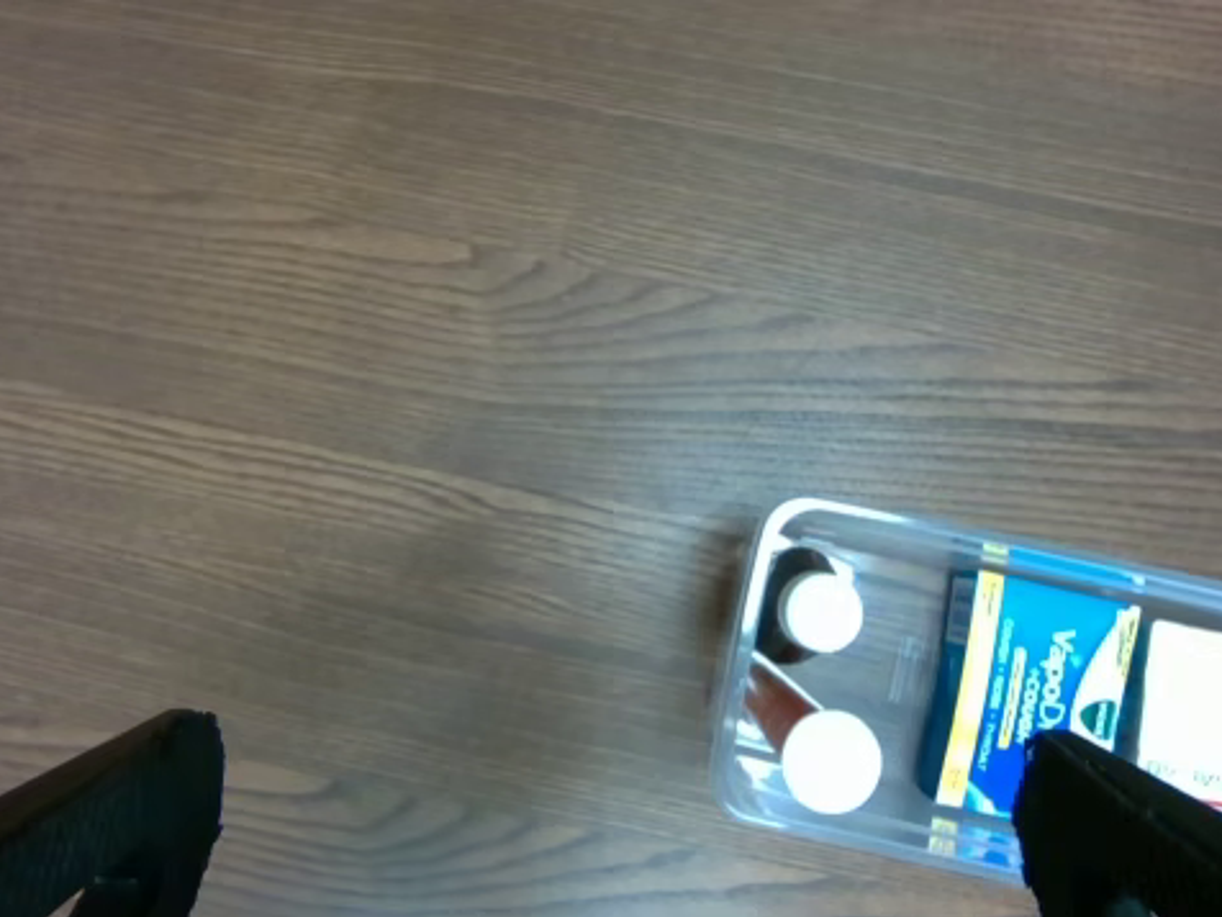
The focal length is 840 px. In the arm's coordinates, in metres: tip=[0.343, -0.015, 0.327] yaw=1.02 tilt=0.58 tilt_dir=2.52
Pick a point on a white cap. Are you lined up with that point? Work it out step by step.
White cap: pixel (833, 753)
Where the gripper would land: (584, 609)
Gap right in the image ≈ 0.085 m
Gap up in the image ≈ -0.041 m
Image right, in the arm's axes = (cos(yaw), sin(yaw)) = (cos(1.02), sin(1.02)) = (0.523, 0.852)
Image up, in the arm's axes = (-sin(yaw), cos(yaw)) = (-0.852, 0.523)
Move = gap right × image right + gap up × image up = 0.085 × (0.523, 0.852) + (-0.041) × (-0.852, 0.523) = (0.079, 0.051) m
Goal = tip + move = (0.343, -0.015) + (0.079, 0.051) = (0.422, 0.036) m
Length of the move = √(0.079² + 0.051²) = 0.094 m
Lined up (within 0.02 m)? 0.094 ≥ 0.02, so no
